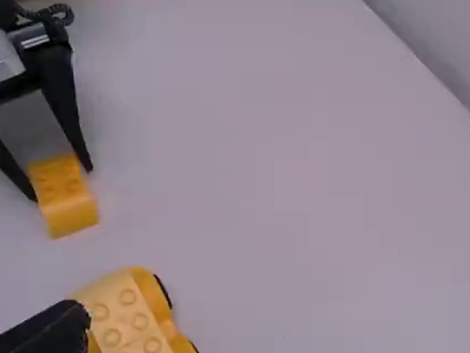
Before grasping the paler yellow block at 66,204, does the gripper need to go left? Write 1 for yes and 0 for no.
1
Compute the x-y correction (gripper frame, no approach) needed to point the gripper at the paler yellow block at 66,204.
155 millimeters left / 79 millimeters down
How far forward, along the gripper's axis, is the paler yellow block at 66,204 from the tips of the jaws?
180 millimeters
